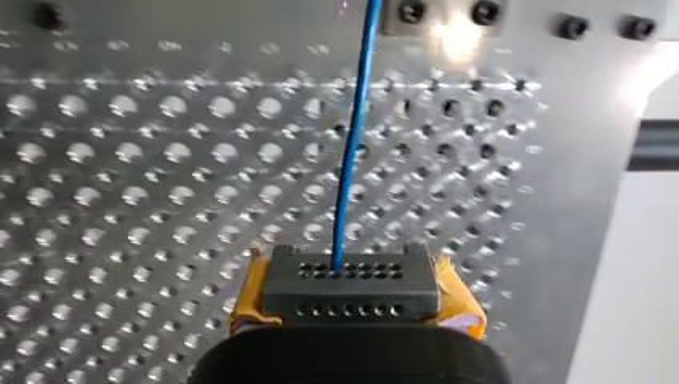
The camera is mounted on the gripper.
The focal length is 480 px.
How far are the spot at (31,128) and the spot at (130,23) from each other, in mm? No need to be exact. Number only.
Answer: 62
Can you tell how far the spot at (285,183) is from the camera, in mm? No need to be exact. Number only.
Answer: 220
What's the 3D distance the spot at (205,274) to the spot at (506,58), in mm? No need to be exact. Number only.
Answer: 169
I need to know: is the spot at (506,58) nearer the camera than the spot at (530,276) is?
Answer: Yes.
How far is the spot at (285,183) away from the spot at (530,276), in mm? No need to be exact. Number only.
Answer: 137
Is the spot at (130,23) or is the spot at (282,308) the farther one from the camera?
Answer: spot at (130,23)
